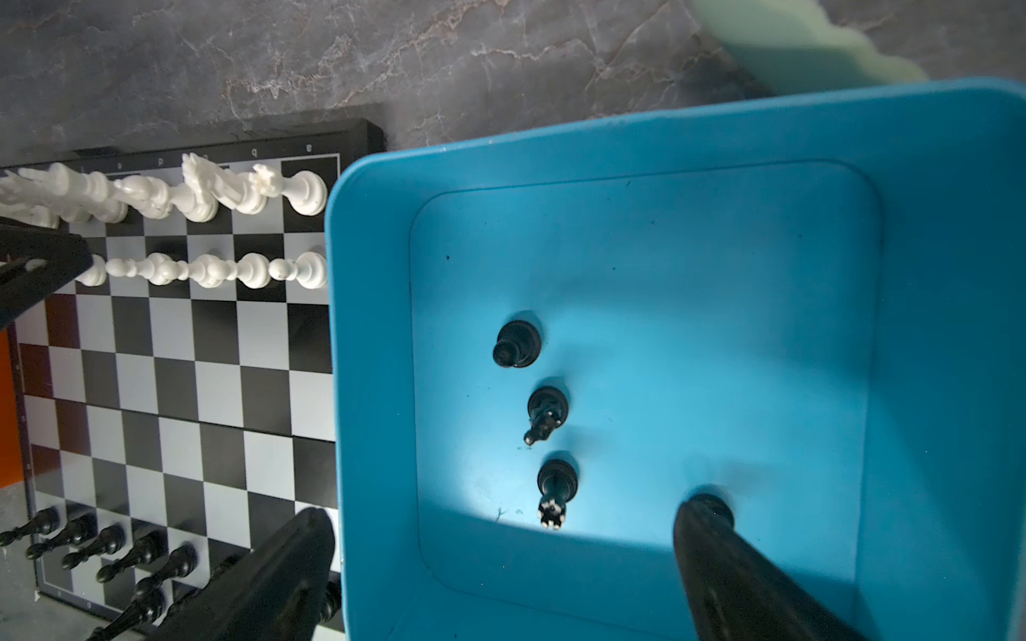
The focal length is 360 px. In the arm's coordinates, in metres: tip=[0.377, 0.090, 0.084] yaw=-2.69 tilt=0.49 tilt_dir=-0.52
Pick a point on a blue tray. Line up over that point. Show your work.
Blue tray: pixel (760, 263)
Spot straight below the gripper: (530, 452)
Gap right in the picture ≈ 0.081 m
Gap up in the picture ≈ 0.067 m
Picture right, in the arm's axes = (cos(yaw), sin(yaw)) = (cos(-2.69), sin(-2.69)) = (-0.900, -0.436)
Picture up, in the arm's axes = (-sin(yaw), cos(yaw)) = (0.436, -0.900)
Move = gap right × picture right + gap up × picture up = 0.081 × (-0.900, -0.436) + 0.067 × (0.436, -0.900) = (-0.044, -0.096) m
New position = tip + move = (0.377, 0.090) + (-0.044, -0.096) = (0.333, -0.006) m
Distance to move = √((-0.044)² + (-0.096)²) = 0.106 m
Lined up before the move (within 0.02 m)? 0.106 ≥ 0.02, so no
